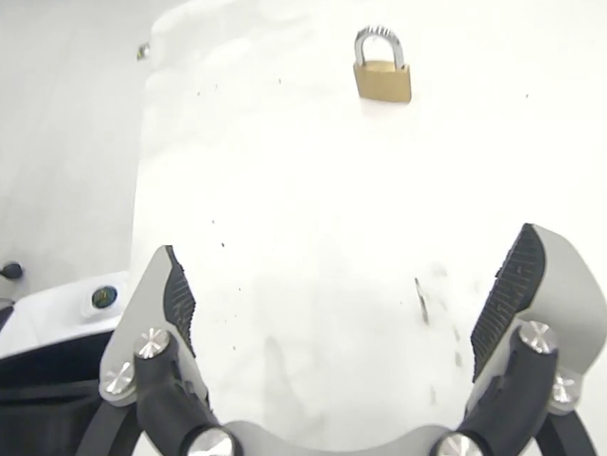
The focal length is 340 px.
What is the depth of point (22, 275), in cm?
122.6
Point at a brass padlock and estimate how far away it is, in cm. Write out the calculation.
Pixel: (380, 79)
Opposite edges: (354, 64), (405, 64)
Span in the image = 405 - 354 = 51 px
Physical span ≈ 4.0 cm
Depth = focal length · physical span / span in the image = 340 · 4.0 / 51 = 26.7 cm
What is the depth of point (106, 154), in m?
1.45
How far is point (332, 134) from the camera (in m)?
0.28
